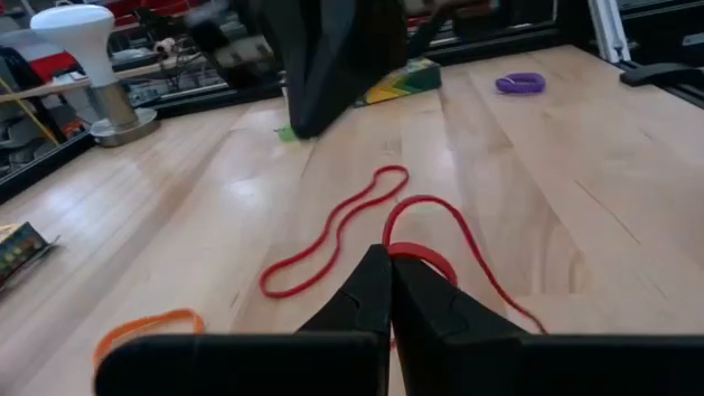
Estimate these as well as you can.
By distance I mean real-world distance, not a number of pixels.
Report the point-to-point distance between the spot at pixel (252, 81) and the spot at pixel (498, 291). roughly 7.9 inches
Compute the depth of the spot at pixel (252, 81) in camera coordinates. roughly 9.7 inches
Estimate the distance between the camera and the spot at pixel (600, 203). roughly 8.6 inches
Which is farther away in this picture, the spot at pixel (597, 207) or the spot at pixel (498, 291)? the spot at pixel (597, 207)
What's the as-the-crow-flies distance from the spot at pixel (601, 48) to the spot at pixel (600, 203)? roughly 12.3 inches
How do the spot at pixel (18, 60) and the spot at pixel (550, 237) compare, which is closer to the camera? the spot at pixel (550, 237)
